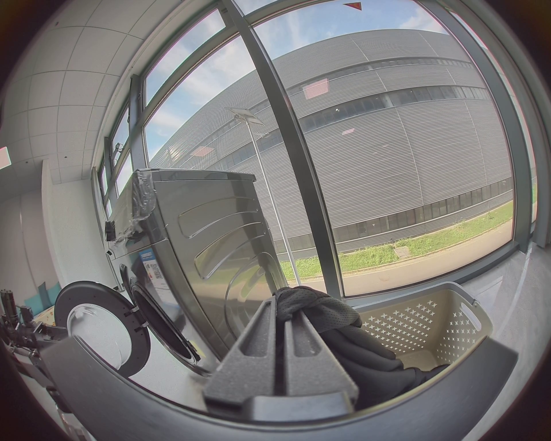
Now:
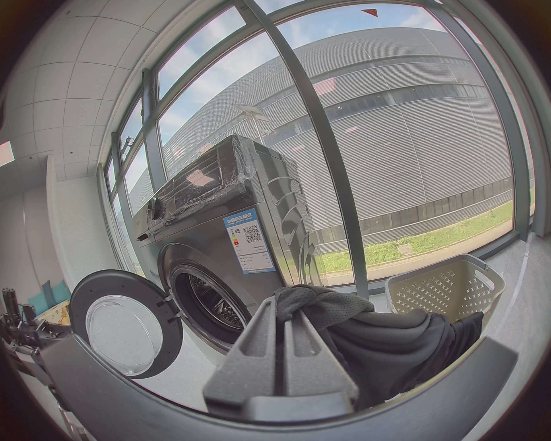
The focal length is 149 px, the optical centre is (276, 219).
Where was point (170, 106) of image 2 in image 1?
[155, 112]
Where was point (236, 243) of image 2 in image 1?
[151, 276]
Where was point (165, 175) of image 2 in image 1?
hidden
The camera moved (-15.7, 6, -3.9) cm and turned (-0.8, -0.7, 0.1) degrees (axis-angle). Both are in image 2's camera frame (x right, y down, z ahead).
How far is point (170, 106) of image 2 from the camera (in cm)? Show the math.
Same point in image 1: (155, 112)
Lens distortion: too large to triangulate
Depth: about 115.2 cm
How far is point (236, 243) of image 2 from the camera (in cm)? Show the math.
Same point in image 1: (151, 276)
Lens distortion: too large to triangulate
Depth: about 25.7 cm
